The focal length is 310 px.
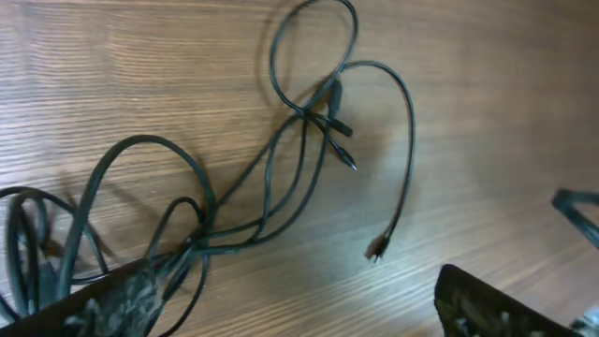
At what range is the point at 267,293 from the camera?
0.838 feet

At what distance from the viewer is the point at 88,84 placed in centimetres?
17.9

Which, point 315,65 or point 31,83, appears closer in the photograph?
point 31,83

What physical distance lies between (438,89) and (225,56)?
0.23 meters

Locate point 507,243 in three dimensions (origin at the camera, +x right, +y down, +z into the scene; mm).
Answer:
(297, 106, 429)

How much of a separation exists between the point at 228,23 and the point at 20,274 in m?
0.20

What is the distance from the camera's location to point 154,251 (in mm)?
209

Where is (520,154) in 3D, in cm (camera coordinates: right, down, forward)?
(30.3, -2.0, 41.3)

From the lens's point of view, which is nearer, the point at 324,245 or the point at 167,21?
the point at 167,21

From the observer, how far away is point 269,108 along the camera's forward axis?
0.767 feet

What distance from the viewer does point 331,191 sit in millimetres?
272

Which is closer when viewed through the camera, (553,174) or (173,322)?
(173,322)

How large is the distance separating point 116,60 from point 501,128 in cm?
41.9

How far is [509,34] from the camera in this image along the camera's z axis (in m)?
0.36

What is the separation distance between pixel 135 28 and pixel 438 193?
32.3cm

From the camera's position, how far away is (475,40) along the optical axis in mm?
336

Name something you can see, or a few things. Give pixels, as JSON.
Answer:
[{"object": "cables", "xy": [319, 112]}]

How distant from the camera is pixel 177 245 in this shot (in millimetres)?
215
